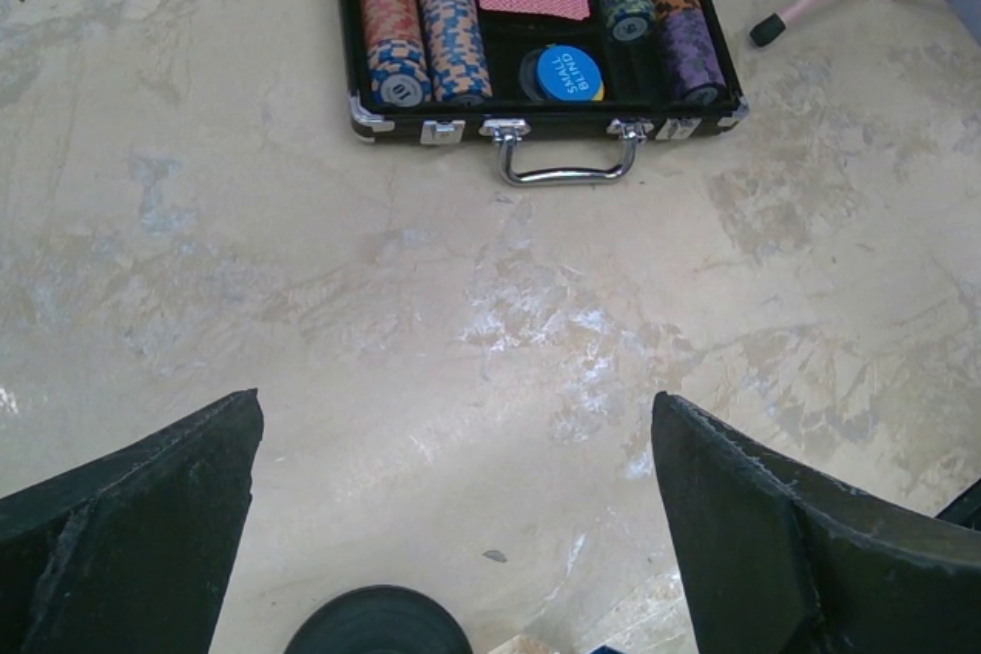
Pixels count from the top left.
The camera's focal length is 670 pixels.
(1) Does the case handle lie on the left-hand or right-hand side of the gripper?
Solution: right
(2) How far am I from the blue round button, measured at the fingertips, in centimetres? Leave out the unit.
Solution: 39.7
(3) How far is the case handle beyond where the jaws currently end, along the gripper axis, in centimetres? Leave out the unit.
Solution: 30.4
